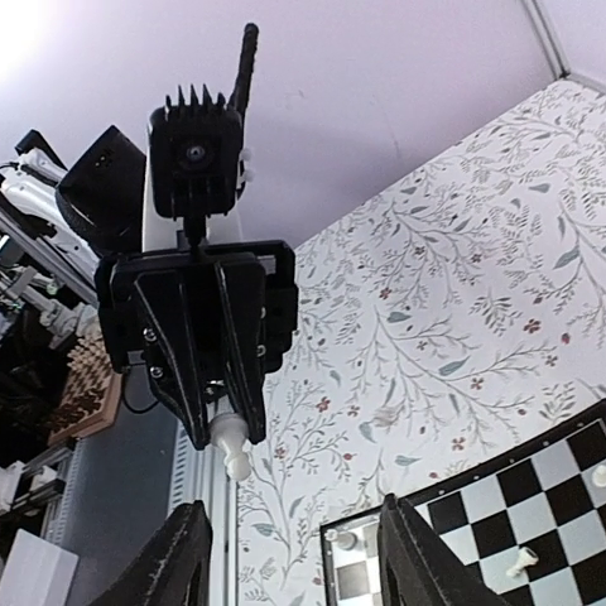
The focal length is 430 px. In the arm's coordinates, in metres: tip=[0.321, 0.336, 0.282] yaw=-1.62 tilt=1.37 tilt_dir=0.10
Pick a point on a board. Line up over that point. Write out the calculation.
Board: at (605, 546)
Spot straight below the gripper: (518, 597)
Gap right in the picture ~ 0.073 m
Gap up in the picture ~ 0.010 m
Picture right, in the arm's axes = (cos(yaw), sin(yaw)) = (cos(-1.62), sin(-1.62)) = (-0.049, -0.999)
Picture up, in the arm's axes = (-sin(yaw), cos(yaw)) = (0.999, -0.049)
Move = gap right * picture right + gap up * picture up = 0.073 * (-0.049, -0.999) + 0.010 * (0.999, -0.049) = (0.006, -0.073) m
Target = tip + move = (0.321, 0.336) + (0.006, -0.073) = (0.327, 0.263) m
Length of the move = sqrt(0.006**2 + (-0.073)**2) = 0.073 m
Lined up before the move (within 0.02 m)? 0.073 >= 0.02, so no
